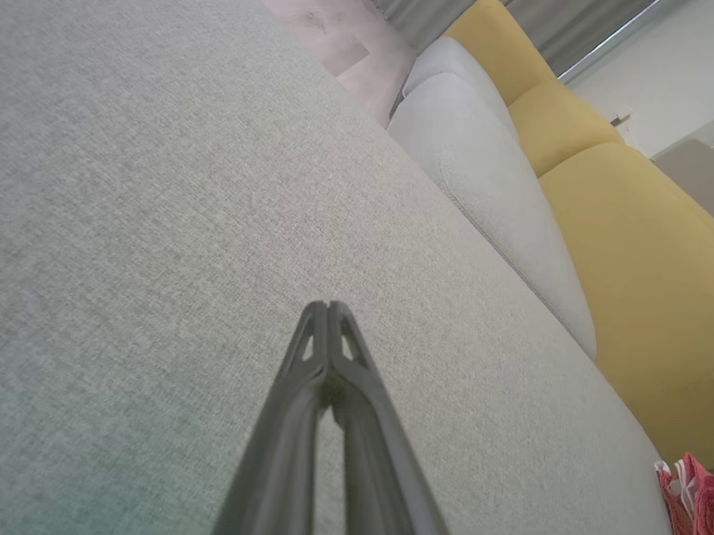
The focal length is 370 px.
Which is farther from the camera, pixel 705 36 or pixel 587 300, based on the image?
pixel 705 36

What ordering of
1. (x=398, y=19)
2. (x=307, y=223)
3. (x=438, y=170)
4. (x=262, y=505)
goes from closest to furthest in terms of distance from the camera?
(x=262, y=505)
(x=307, y=223)
(x=438, y=170)
(x=398, y=19)

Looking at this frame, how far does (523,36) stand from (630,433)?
271.2cm

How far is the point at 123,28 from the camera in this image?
7.12 inches

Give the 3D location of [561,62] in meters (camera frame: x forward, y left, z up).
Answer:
(3.151, -1.665, 1.681)

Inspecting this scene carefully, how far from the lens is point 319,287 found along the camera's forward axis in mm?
185

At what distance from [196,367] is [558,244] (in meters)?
0.968

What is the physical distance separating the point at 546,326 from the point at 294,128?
34.1 centimetres

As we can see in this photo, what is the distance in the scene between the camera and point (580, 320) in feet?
2.482

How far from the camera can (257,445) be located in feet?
0.194

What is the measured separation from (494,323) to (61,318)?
0.288 m

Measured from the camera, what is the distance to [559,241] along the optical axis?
961 mm

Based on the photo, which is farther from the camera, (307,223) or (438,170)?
(438,170)

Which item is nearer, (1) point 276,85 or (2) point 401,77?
(1) point 276,85

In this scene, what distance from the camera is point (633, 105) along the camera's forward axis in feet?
6.811

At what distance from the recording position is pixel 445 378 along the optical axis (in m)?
0.221

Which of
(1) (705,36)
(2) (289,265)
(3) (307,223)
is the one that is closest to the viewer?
(2) (289,265)

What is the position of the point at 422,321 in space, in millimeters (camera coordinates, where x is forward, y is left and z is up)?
(232, -41, -34)

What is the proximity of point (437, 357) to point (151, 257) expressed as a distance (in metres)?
0.167

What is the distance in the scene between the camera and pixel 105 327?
111 millimetres

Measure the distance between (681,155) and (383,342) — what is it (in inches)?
77.34

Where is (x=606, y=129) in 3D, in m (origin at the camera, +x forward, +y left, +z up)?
(1.589, -1.022, 0.566)

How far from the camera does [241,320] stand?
14.6cm
